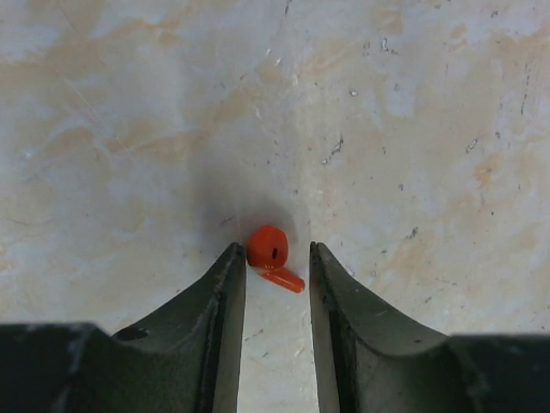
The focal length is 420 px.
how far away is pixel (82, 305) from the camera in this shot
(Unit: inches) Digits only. 5.6
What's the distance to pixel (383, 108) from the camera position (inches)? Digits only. 5.9
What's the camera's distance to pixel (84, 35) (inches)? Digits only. 4.5
